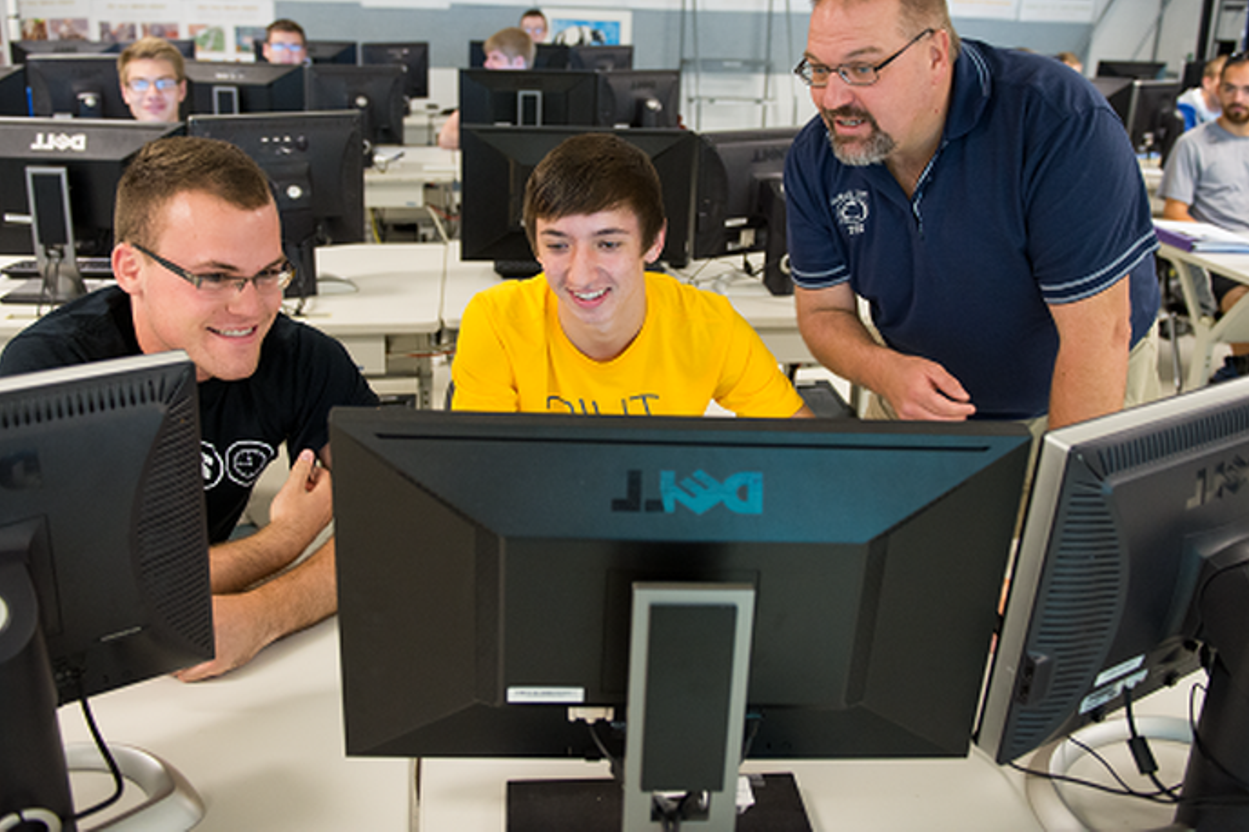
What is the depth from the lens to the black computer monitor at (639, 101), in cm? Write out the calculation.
Opposite edges: (599, 98), (679, 98)
Physical span parallel to the image plane ≈ 33.1 cm
Span in the image = 679 − 599 = 80 px
Focal length ≈ 1000 px
Depth = focal length × physical span ÷ span in the image = 1000 × 33.1 ÷ 80 = 413.8 cm
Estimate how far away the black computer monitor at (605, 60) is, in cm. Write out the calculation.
Opposite edges: (570, 58), (633, 58)
Physical span parallel to the image plane ≈ 34.9 cm
Span in the image = 633 − 570 = 63 px
Depth = focal length × physical span ÷ span in the image = 1000 × 34.9 ÷ 63 = 554.0 cm
